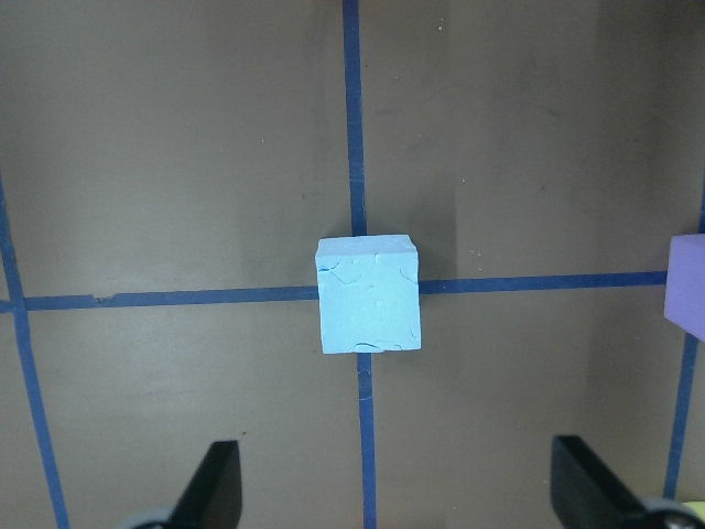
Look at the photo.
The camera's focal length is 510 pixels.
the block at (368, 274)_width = 5.7 cm.
